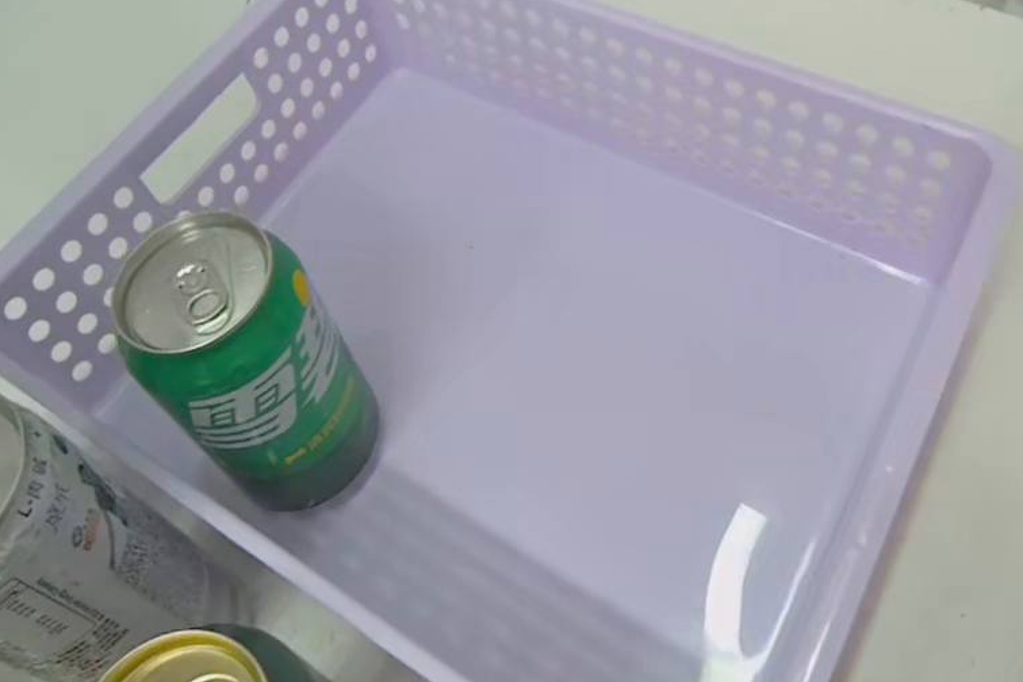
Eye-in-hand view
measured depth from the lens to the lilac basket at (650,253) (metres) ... 0.41
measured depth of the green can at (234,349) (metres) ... 0.29
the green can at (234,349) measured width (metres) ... 0.06
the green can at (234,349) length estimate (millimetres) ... 119
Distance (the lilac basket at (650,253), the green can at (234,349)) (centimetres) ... 20
